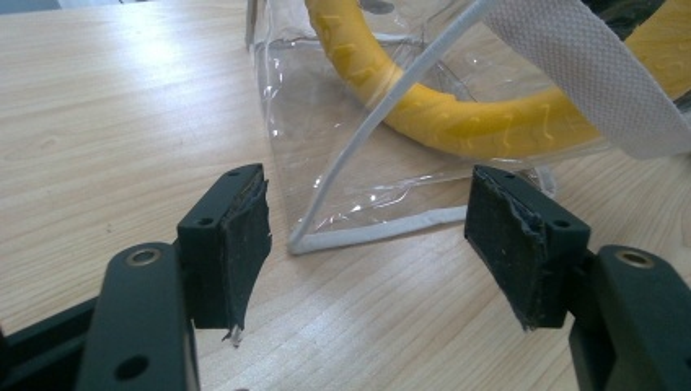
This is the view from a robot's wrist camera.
Q1. Which one is closer to the lens, the spot at pixel [207, 18] or the spot at pixel [535, 254], in this image?
A1. the spot at pixel [535, 254]

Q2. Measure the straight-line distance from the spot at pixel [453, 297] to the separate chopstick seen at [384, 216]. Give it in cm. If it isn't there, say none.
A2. none

Q3. How far away from the viewer does the spot at pixel [427, 140] sit? Give it in cm.
A3. ~26.7 centimetres

Q4. The bag seen at [326, 137] or the spot at pixel [310, 277], farther from camera? If it isn't there, say none.
A4. the bag seen at [326, 137]

